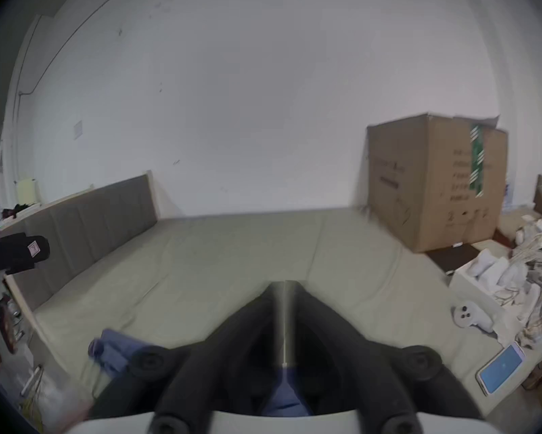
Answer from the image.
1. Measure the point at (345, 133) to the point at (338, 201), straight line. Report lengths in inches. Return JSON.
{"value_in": 16.6}
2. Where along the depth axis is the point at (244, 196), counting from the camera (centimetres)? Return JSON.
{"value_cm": 123.4}
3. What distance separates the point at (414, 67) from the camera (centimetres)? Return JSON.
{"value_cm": 75.4}
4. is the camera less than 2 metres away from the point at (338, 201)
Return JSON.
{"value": true}
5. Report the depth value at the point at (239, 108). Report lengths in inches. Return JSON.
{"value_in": 41.3}
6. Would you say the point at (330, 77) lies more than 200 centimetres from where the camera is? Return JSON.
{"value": false}
